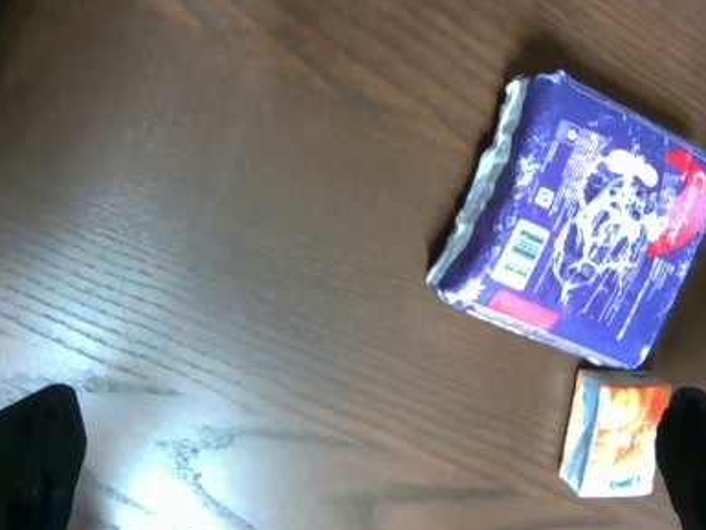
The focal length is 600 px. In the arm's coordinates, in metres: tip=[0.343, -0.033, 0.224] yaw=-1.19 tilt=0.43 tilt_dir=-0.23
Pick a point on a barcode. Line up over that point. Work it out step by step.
Barcode: pixel (519, 257)
Where the gripper would land: (254, 228)
Offset right in the picture ≈ 0.125 m
Offset up in the picture ≈ -0.010 m
Picture right, in the arm's axes = (cos(yaw), sin(yaw)) = (cos(-1.19), sin(-1.19)) = (0.372, -0.928)
Picture up, in the arm's axes = (-sin(yaw), cos(yaw)) = (0.928, 0.372)
Move = offset right × picture right + offset up × picture up = 0.125 × (0.372, -0.928) + (-0.010) × (0.928, 0.372) = (0.037, -0.120) m
New position = tip + move = (0.343, -0.033) + (0.037, -0.120) = (0.380, -0.153) m
Distance to move = √(0.037² + (-0.120)²) = 0.126 m
Lined up to begin with (within 0.02 m)? 0.126 ≥ 0.02, so no
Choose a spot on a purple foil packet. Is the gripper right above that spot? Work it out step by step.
Purple foil packet: pixel (596, 191)
Where the gripper would land: (254, 228)
Offset right in the picture ≈ 0.166 m
Offset up in the picture ≈ 0.023 m
Picture right, in the arm's axes = (cos(yaw), sin(yaw)) = (cos(-1.19), sin(-1.19)) = (0.372, -0.928)
Picture up, in the arm's axes = (-sin(yaw), cos(yaw)) = (0.928, 0.372)
Move = offset right × picture right + offset up × picture up = 0.166 × (0.372, -0.928) + 0.023 × (0.928, 0.372) = (0.083, -0.145) m
New position = tip + move = (0.343, -0.033) + (0.083, -0.145) = (0.426, -0.178) m
Distance to move = √(0.083² + (-0.145)²) = 0.167 m
Lined up (within 0.02 m)? 0.167 ≥ 0.02, so no
